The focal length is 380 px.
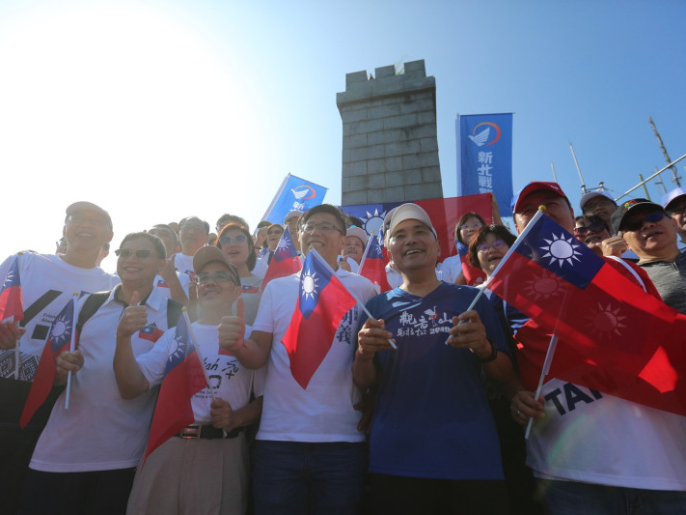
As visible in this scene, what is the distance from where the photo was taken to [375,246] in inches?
190

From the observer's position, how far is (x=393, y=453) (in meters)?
2.09

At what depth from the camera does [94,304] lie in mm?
3007

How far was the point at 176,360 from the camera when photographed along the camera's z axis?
2660 millimetres

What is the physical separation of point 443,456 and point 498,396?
0.78 m

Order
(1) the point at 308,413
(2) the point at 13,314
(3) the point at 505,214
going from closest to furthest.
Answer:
1. (1) the point at 308,413
2. (2) the point at 13,314
3. (3) the point at 505,214

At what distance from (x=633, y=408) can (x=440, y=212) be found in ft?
17.3

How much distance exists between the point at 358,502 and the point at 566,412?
1327 mm

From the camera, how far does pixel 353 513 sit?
2.24m

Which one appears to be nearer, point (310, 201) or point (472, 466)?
point (472, 466)

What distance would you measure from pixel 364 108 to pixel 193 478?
29.9 feet

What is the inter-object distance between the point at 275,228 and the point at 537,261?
479cm

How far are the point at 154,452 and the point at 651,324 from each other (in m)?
3.12

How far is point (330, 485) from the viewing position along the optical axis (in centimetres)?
224

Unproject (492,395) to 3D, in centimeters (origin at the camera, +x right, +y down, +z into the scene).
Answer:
(102, 95, 261)

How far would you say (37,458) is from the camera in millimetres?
2528

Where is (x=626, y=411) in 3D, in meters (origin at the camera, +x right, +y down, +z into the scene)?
(1.52, 0.82, 2.06)

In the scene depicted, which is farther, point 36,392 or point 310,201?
point 310,201

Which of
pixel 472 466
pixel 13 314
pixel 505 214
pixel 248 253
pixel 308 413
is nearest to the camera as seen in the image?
pixel 472 466

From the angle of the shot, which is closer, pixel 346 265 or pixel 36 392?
pixel 36 392

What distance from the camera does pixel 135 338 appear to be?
2.98 m

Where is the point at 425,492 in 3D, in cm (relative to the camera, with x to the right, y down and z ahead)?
(43, 124, 200)

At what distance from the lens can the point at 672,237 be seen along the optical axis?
2.92 meters
